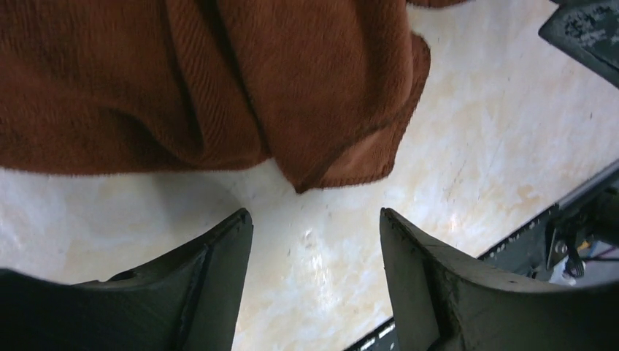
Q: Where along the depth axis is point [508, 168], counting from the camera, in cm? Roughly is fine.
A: Roughly 26 cm.
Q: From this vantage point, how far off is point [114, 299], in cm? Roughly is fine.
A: Looks like 5 cm.
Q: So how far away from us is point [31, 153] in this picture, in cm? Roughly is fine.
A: Roughly 9 cm from the viewpoint.
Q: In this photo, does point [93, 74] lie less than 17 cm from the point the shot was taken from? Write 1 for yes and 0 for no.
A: 1
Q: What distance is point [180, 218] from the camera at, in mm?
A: I'd estimate 137 mm.
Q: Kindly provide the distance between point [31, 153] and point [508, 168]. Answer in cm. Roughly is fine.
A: Estimated: 30 cm.
